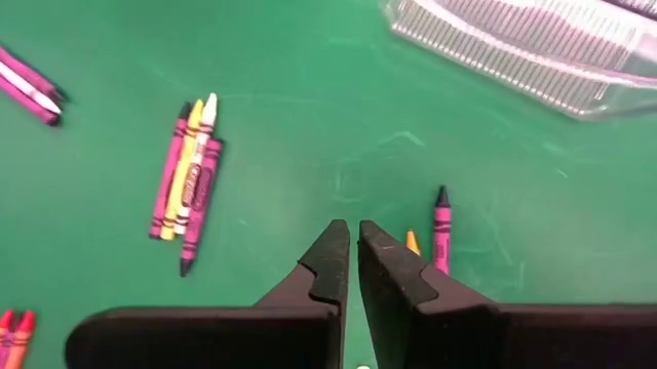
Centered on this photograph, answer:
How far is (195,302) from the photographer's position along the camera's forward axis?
0.217m

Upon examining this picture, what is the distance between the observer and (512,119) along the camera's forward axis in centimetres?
17.6

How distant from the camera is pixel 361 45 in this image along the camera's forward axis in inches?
7.74

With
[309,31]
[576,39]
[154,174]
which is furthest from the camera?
[154,174]

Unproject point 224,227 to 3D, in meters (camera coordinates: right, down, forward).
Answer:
(-0.065, 0.029, 0.214)

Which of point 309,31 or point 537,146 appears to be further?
point 309,31

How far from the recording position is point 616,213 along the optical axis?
16.3 cm

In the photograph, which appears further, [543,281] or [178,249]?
[178,249]

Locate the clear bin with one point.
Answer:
(534, 46)

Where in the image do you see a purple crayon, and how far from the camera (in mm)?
[441,228], 179 mm

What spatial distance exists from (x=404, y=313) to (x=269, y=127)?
163 millimetres

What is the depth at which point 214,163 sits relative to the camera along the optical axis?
21.1cm

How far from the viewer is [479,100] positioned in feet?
0.590

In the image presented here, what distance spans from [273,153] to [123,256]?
0.132 metres

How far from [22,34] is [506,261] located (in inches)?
14.93

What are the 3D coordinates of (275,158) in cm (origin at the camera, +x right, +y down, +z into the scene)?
(-3.1, -1.5, 20.7)

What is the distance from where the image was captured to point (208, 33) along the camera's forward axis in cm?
22.1

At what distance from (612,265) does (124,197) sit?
29.2cm

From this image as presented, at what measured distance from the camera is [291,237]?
20.3cm
